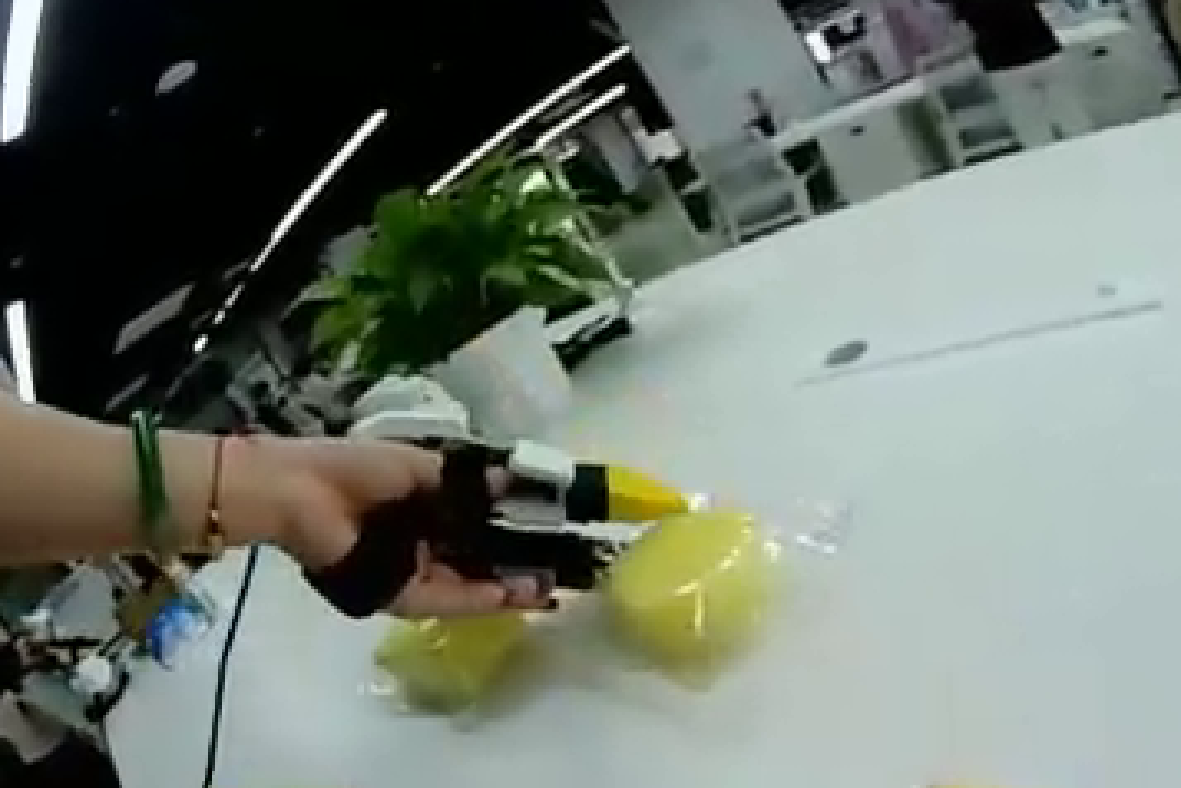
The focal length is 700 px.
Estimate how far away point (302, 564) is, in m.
0.298
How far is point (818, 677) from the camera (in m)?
0.277
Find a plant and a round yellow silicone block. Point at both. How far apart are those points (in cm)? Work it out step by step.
Plant: pixel (454, 259), depth: about 74.3 cm
Round yellow silicone block: pixel (689, 591), depth: about 31.9 cm
Gap across the image: about 38.8 cm
Depth gap = 74.3 - 31.9 = 42.4 cm
Distance = sqrt(gap across the image^2 + depth gap^2) = sqrt(38.8^2 + 42.4^2) = 57.5 cm
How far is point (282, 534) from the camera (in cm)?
29.3
